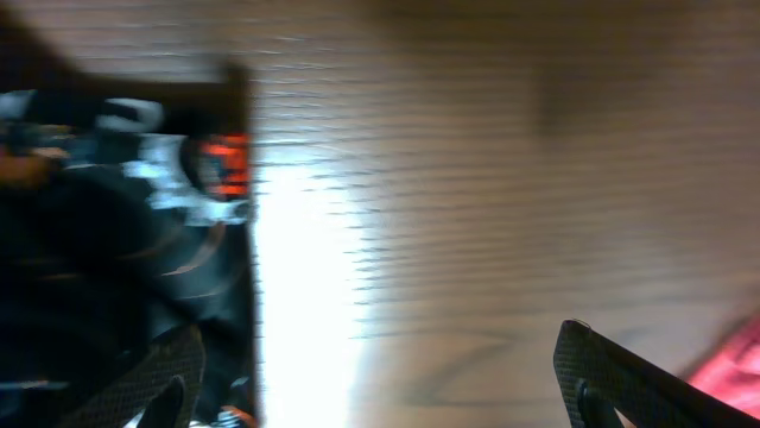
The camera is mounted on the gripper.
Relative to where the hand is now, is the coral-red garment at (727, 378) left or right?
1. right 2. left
1.
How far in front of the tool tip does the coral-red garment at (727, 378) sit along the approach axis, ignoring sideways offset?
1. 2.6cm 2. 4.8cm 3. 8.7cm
3.
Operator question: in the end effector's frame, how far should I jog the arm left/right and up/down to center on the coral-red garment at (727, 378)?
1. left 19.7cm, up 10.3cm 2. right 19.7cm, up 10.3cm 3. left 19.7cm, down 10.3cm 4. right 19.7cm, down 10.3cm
4.
